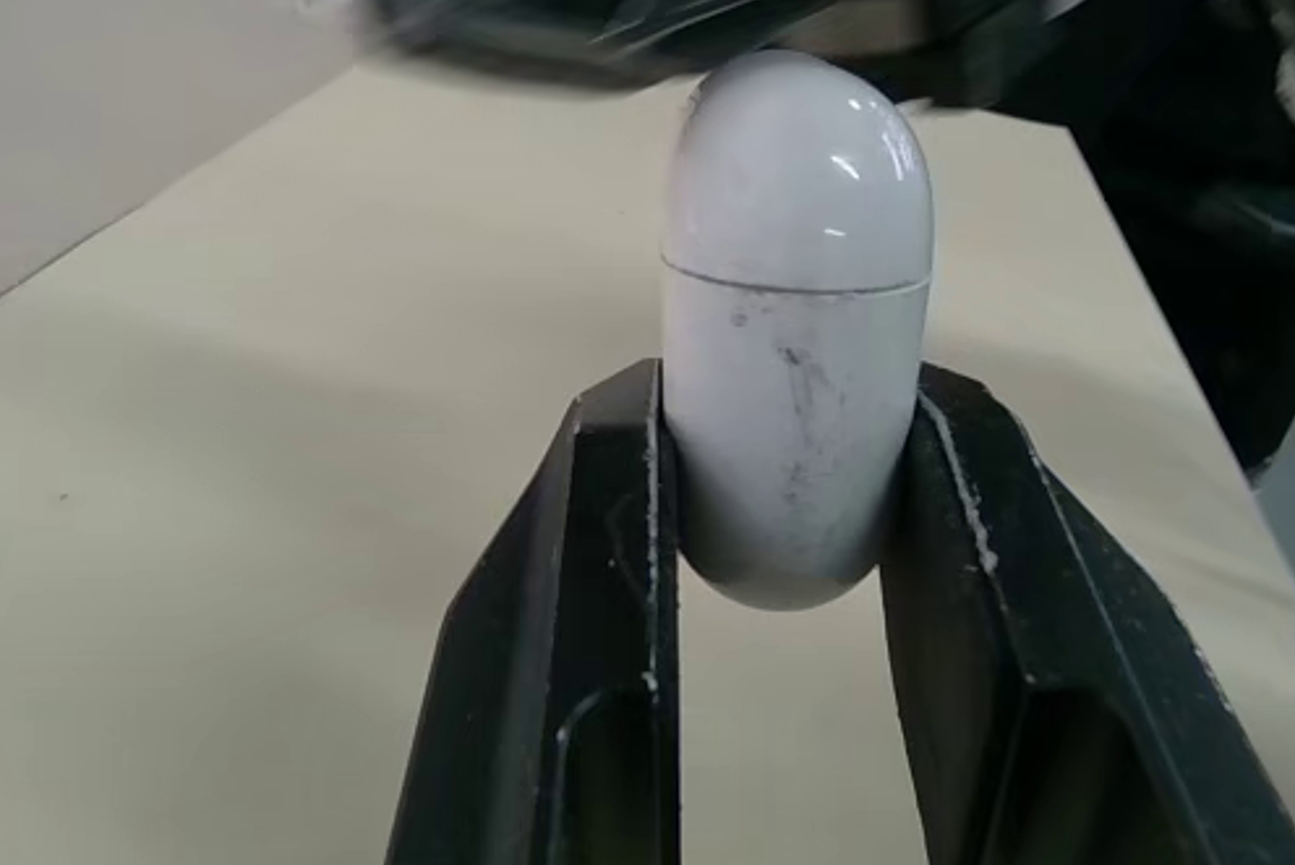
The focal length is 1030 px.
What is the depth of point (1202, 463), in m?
0.280
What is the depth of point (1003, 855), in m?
0.066
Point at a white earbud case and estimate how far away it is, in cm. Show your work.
Position in the image: (800, 327)
Edge pixels: (790, 610), (803, 56)
Span in pixels = √((803 - 790)² + (610 - 56)²) = 554 px
True span ≈ 4.3 cm
Depth = focal length × true span / span in pixels = 1030 × 4.3 / 554 = 8.0 cm
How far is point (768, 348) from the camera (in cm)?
7.4
